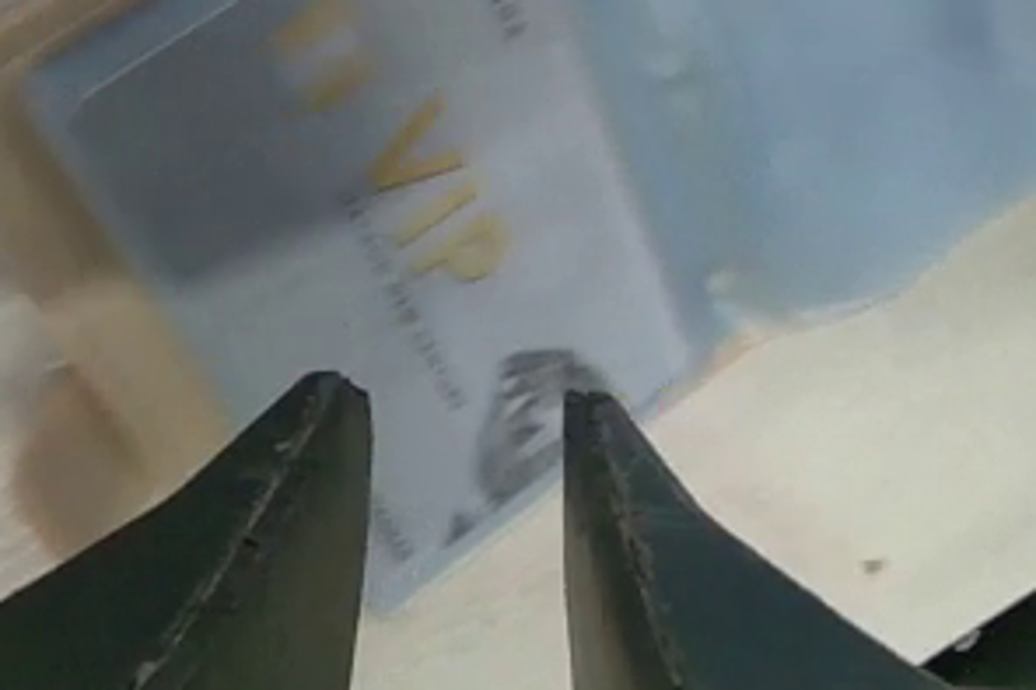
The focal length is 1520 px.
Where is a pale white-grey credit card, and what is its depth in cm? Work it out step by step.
Position in the image: (327, 134)
Opposite edges: (193, 351), (589, 87)
Apparent size = √((589 - 193)² + (351 - 87)²) = 476 px
Real size ≈ 5.9 cm
Depth = focal length × real size / apparent size = 1520 × 5.9 / 476 = 18.8 cm
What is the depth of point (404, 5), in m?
0.175
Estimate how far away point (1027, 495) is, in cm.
29.7
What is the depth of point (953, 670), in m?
0.315
